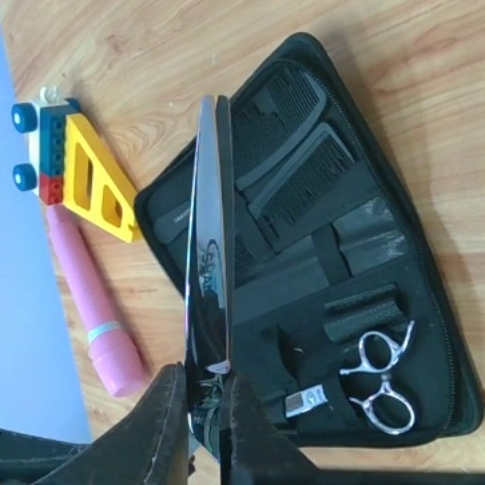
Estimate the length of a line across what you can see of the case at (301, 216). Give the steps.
Actual span: about 21.3 cm
Endpoints: (251, 77), (384, 448)
Span in pixels = sqrt((384 - 251)^2 + (448 - 77)^2) = 394 px
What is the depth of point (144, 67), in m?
0.448
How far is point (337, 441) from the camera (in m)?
0.345
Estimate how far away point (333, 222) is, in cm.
31.0
